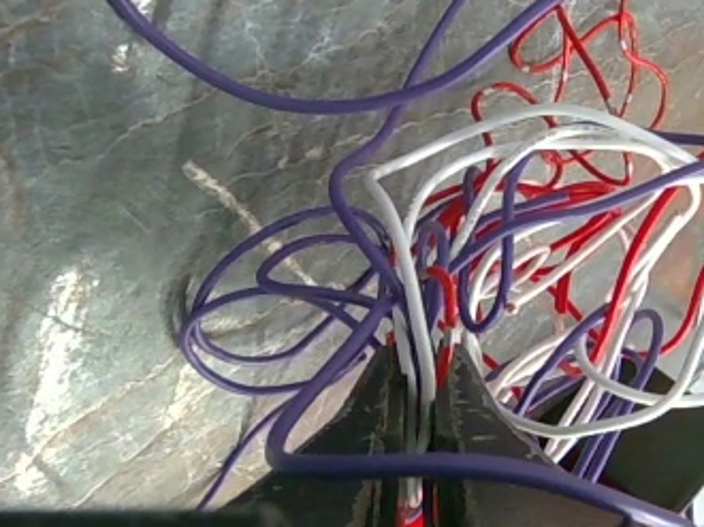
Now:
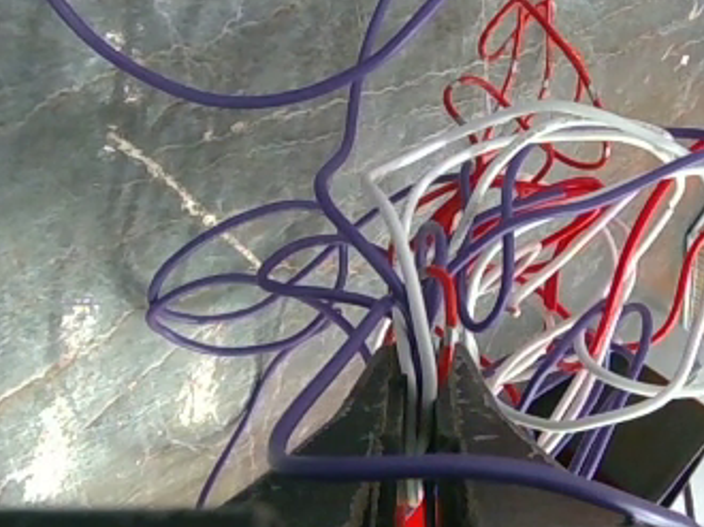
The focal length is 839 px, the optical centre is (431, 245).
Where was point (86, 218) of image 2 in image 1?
[156, 250]
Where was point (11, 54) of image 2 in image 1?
[98, 85]
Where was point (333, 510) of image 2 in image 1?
on the gripper
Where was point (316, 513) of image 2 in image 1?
on the gripper
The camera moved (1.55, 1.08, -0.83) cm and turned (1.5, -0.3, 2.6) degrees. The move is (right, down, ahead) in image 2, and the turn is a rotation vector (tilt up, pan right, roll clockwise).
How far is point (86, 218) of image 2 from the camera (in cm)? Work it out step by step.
In image 1: (156, 250)
Lens distortion: small
Corrected for the turn = (156, 250) rotated by (-1.5, 0.3, -2.6) degrees = (162, 284)
Disparity in x = 162 - 86 = 76 px
Pixels from centre = 162 - 431 = -269 px
Depth = (focal length * move right - pixels from centre * move ahead) / disparity = (839 * 1.55 - (-269) * (-0.83)) / 76 = (1300.45 - 223.27) / 76 = 1077.18 / 76 = 14.2 cm
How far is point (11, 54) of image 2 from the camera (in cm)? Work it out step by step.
In image 1: (98, 85)
Lens distortion: small
Corrected for the turn = (98, 85) rotated by (-1.5, 0.3, -2.6) degrees = (98, 123)
Disparity in x = 98 - 11 = 87 px
Pixels from centre = 98 - 431 = -333 px
Depth = (focal length * move right - pixels from centre * move ahead) / disparity = (839 * 1.55 - (-333) * (-0.83)) / 87 = (1300.45 - 276.39) / 87 = 1024.06 / 87 = 11.8 cm
